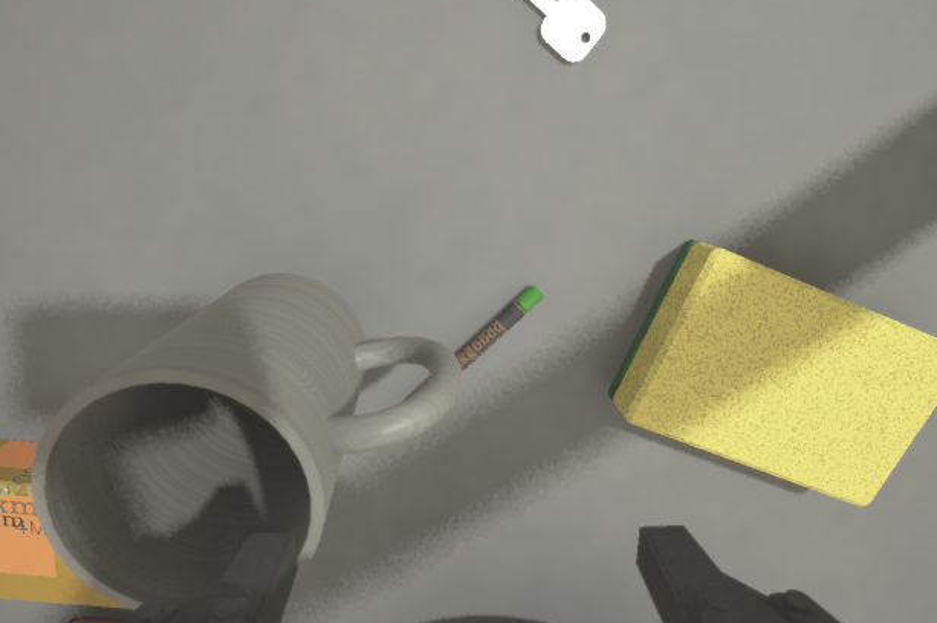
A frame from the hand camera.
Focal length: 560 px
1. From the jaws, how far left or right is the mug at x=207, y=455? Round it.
0.09 m to the left.
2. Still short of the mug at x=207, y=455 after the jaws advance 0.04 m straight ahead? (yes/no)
Yes.
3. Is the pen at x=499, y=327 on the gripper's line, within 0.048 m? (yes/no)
Yes.
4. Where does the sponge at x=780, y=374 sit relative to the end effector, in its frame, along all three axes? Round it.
0.12 m to the right / 0.01 m up / 0.09 m forward.
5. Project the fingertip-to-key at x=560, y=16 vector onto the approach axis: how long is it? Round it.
0.11 m.
